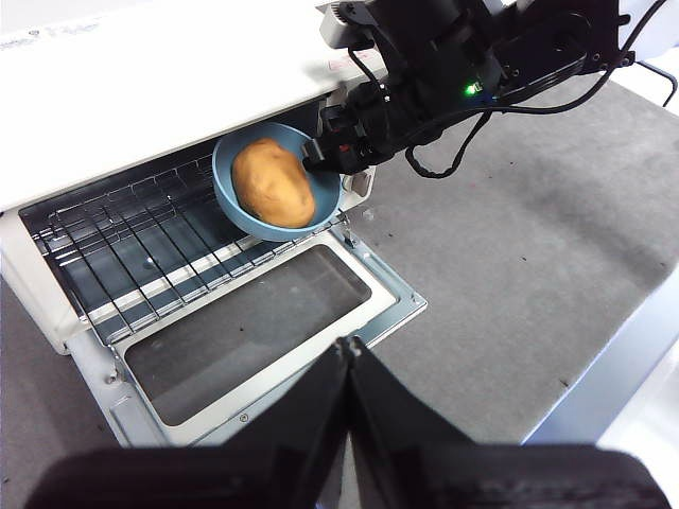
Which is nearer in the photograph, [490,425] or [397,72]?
[397,72]

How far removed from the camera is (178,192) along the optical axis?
548 mm

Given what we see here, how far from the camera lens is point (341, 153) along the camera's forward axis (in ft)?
1.40

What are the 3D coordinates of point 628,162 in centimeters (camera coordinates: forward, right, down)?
(73.8, 42.8, -14.1)

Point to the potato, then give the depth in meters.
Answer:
[273, 182], 0.429 meters

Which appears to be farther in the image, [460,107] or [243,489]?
[460,107]

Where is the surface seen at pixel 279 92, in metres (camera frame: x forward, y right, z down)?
(0.397, -0.056, -0.134)

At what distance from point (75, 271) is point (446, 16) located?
16.11 inches

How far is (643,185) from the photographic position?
0.71 m

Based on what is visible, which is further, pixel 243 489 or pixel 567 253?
pixel 567 253

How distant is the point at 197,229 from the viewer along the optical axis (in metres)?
0.53

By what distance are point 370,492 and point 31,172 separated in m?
0.32

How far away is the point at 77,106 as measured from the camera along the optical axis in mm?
360

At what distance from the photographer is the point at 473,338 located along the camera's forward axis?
0.51 m

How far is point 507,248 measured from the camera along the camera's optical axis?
0.60m

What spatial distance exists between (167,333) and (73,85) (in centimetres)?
23.4

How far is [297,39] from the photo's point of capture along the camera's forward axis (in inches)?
17.91

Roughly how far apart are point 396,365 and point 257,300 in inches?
6.27
